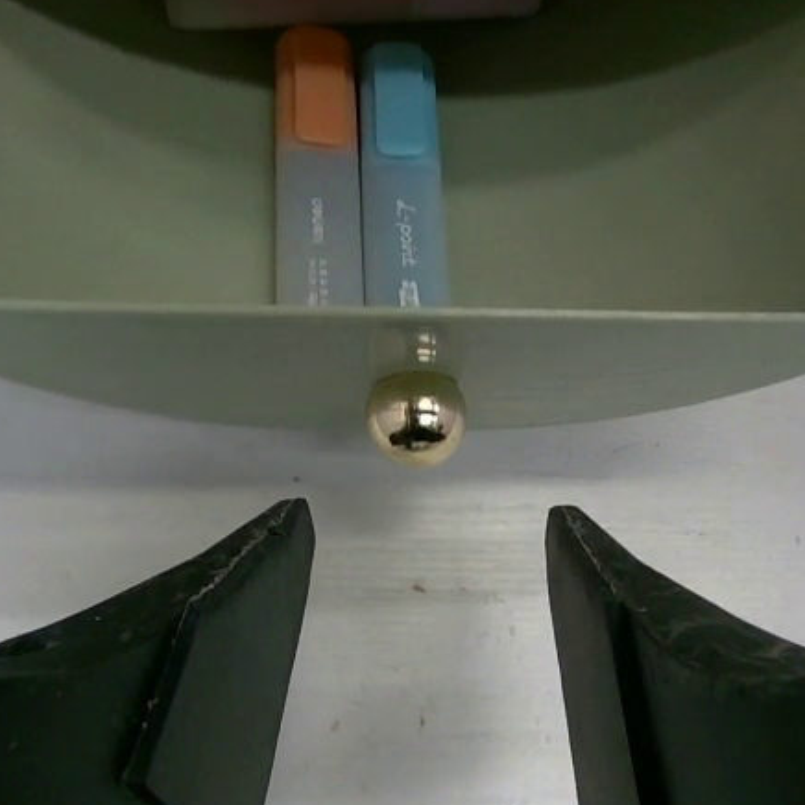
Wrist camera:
Input: is the shiny round knob thinner than 1 cm across
Reply YES or NO.
Output: NO
Input: How far off is the shiny round knob from whoever took this picture (cm)?
Output: 15.6 cm
